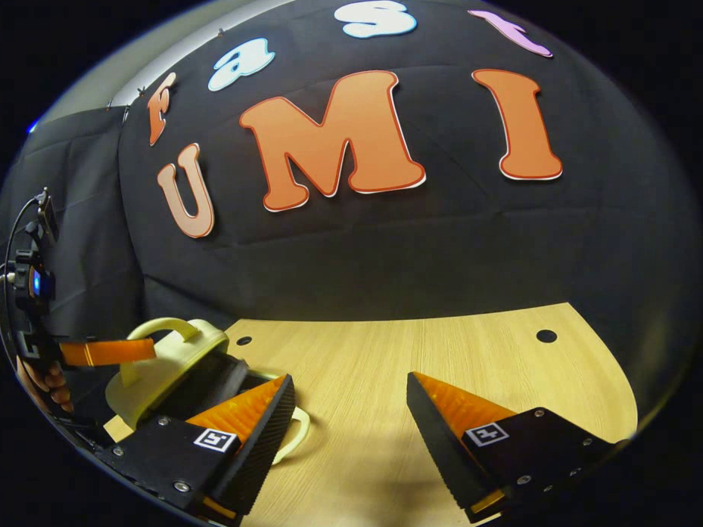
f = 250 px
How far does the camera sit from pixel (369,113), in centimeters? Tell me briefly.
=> The range from the camera to pixel (369,113) is 38.1 centimeters.
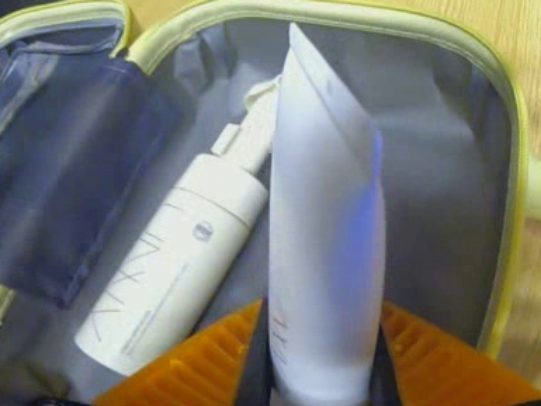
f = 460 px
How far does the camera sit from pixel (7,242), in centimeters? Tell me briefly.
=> The range from the camera to pixel (7,242) is 19.5 centimeters.
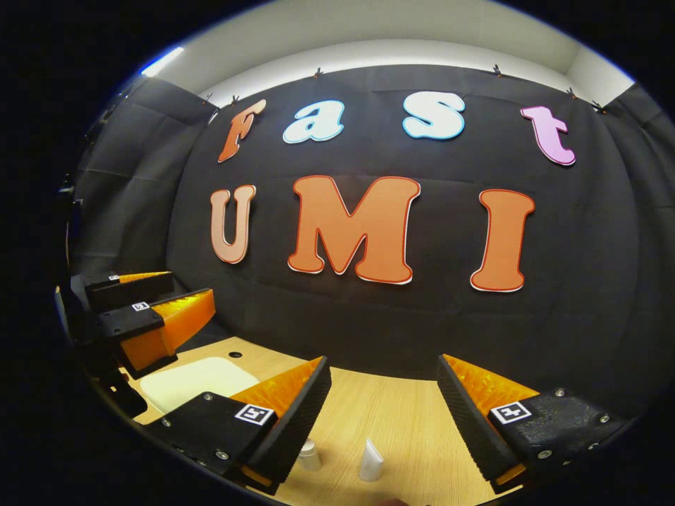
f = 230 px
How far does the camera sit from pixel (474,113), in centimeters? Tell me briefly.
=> The range from the camera to pixel (474,113) is 44.5 centimeters.
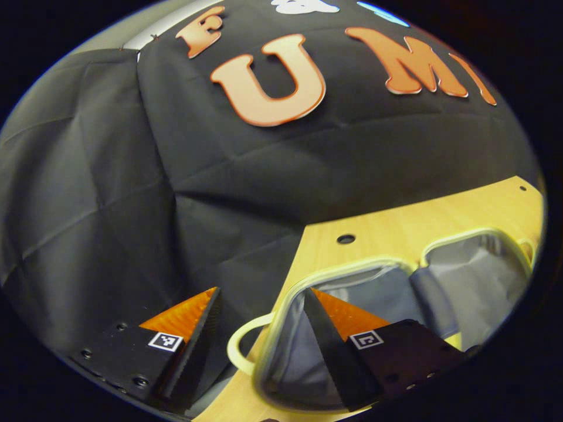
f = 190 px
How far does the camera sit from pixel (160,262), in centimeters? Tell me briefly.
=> The range from the camera to pixel (160,262) is 56.0 centimeters.
